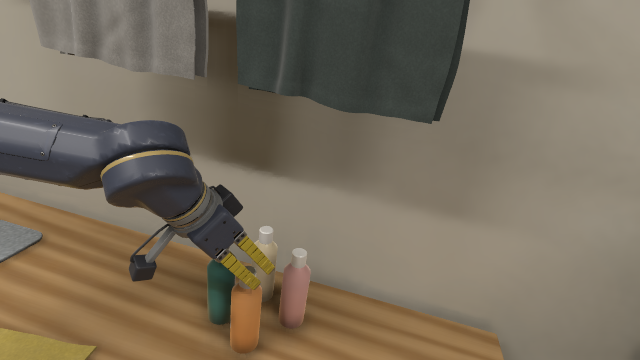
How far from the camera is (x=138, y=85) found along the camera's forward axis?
722mm

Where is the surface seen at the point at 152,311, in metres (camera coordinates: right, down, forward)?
(-0.321, 0.252, 0.640)

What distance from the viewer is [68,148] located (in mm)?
322

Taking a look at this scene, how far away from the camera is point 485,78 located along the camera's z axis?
55.5 cm

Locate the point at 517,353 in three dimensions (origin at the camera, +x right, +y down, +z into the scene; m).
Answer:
(0.444, 0.390, 0.750)

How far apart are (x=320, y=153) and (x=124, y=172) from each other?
16.30 inches

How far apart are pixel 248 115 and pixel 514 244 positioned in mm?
588

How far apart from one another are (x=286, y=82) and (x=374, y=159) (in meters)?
0.27

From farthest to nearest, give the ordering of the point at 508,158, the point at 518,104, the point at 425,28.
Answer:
1. the point at 508,158
2. the point at 518,104
3. the point at 425,28

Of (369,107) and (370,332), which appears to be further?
(370,332)

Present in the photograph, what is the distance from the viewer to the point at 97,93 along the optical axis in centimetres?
75.6

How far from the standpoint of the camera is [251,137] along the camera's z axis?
2.308ft

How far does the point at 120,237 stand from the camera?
32.28 inches

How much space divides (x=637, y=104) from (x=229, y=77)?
69.3cm

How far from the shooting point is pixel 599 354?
701 mm

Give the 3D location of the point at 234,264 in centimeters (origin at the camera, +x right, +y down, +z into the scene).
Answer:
(-11.2, 11.0, 43.6)

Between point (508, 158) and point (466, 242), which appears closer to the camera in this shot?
point (508, 158)

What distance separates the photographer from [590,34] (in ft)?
1.64

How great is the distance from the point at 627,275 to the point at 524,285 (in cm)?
17.1

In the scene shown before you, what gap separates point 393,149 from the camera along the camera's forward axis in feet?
2.10

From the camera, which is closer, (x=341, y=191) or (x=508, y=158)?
(x=508, y=158)

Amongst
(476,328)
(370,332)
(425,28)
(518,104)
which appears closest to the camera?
(425,28)

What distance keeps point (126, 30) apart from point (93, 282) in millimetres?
505
